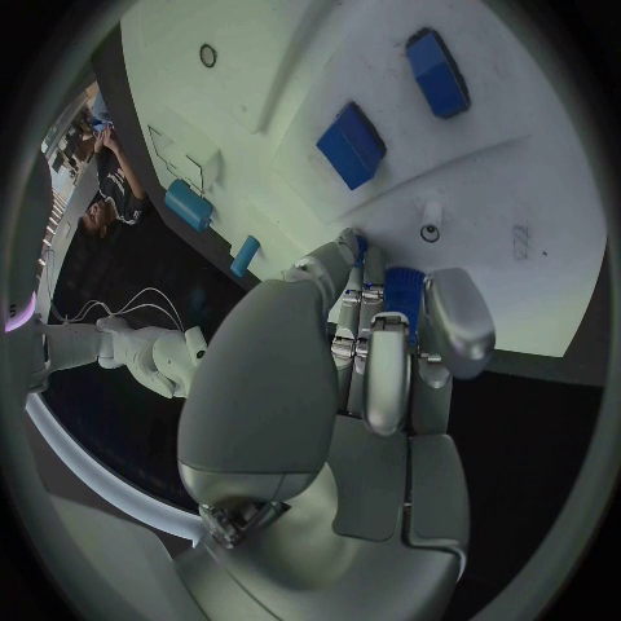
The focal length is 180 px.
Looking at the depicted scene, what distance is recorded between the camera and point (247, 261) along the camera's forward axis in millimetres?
177

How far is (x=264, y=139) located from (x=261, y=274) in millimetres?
201

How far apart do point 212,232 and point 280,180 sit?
0.26m

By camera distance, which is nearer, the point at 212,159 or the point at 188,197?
the point at 212,159

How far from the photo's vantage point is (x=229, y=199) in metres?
0.16

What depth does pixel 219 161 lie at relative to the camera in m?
0.12

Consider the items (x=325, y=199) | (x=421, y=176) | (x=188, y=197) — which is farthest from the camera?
(x=188, y=197)

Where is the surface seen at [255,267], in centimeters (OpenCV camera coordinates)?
(-9.0, -5.6, 26.2)

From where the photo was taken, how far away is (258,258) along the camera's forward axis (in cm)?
22.4

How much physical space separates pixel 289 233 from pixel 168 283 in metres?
0.96

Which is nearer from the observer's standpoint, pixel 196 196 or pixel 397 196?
pixel 397 196

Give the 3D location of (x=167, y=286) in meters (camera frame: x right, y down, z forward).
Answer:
(-0.788, -0.109, 0.752)

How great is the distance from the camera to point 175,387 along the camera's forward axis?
0.27 metres

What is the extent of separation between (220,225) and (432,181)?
265 mm

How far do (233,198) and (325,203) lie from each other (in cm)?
11.8

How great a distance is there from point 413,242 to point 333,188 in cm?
5.5

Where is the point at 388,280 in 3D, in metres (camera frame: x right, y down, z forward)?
(0.056, -0.019, 0.124)

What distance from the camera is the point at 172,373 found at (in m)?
0.25

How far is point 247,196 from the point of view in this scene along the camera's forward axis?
5.72 inches

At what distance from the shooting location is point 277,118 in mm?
72

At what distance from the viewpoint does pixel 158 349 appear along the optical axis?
0.815 feet

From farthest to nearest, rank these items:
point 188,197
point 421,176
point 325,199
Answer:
point 188,197
point 325,199
point 421,176

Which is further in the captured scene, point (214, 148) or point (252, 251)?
point (252, 251)
